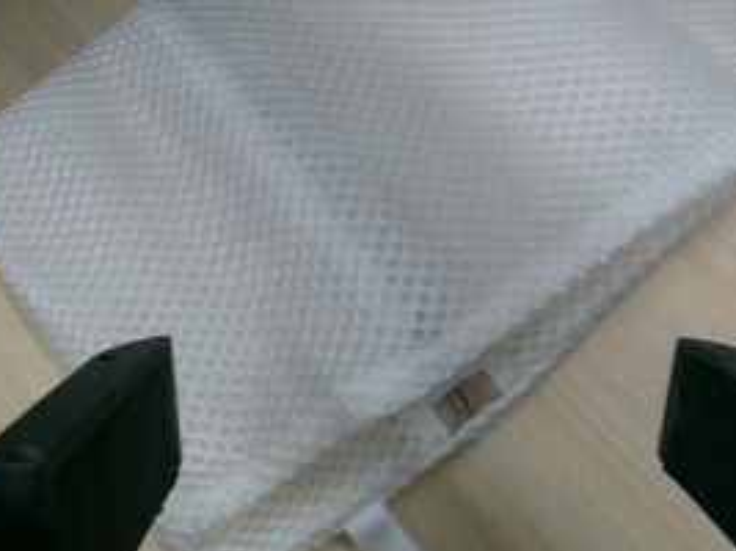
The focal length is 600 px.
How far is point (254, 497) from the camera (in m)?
0.151
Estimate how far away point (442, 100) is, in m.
0.176
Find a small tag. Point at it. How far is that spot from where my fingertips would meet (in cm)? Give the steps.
Where the fingertips would meet: at (415, 365), depth ≈ 11.2 cm
Small tag: at (469, 398), depth ≈ 14.9 cm
Forward = object depth - fingertip depth = 14.9 - 11.2 = 3.7 cm
Right of the fingertips ≈ 1.6 cm
Down from the fingertips ≈ 1.0 cm
Total distance = sqrt(forward^2 + right^2 + down^2) = sqrt(3.7^2 + 1.6^2 + 1.0^2) = 4.2 cm
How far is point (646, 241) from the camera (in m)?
0.158
